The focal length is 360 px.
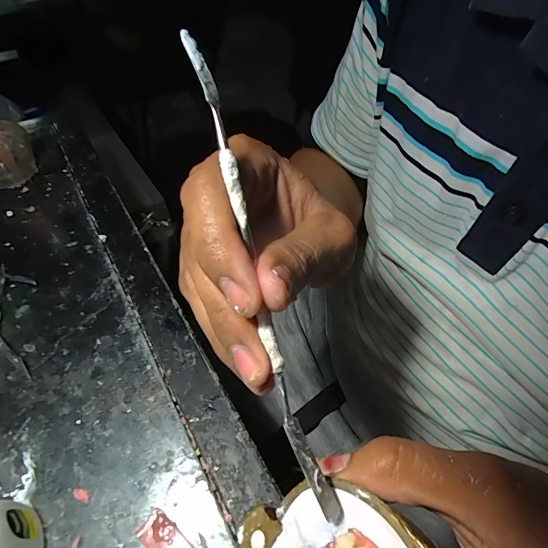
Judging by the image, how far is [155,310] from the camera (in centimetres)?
30.9

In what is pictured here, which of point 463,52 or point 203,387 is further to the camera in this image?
point 203,387

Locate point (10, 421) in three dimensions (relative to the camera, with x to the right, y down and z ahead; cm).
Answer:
(-18.5, 10.4, 25.3)

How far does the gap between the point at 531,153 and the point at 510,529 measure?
17.2 centimetres

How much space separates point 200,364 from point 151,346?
0.04 metres

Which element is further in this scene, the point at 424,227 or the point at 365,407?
the point at 365,407

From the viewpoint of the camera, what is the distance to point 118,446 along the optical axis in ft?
0.79

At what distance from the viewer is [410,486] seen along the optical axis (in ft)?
0.43

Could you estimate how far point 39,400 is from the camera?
0.860ft

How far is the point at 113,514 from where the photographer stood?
0.22 m

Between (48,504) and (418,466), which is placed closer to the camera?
(418,466)

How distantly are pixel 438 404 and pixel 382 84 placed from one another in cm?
25.8

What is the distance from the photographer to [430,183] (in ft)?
0.83

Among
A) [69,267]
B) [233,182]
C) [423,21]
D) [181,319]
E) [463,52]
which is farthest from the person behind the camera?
[69,267]

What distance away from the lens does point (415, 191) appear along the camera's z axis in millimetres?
267

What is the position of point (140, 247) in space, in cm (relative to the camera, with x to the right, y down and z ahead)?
(-13.1, -2.6, 35.5)

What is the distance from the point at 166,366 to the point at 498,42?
298 millimetres

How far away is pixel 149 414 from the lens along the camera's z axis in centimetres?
25.5

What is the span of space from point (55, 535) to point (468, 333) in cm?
30.0

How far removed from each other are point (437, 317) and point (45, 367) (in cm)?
30.9

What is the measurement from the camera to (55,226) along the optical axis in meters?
0.37

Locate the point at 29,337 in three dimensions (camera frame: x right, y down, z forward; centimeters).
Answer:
(-19.9, 5.2, 29.4)

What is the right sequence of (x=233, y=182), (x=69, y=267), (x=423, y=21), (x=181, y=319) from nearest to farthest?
(x=233, y=182)
(x=423, y=21)
(x=181, y=319)
(x=69, y=267)
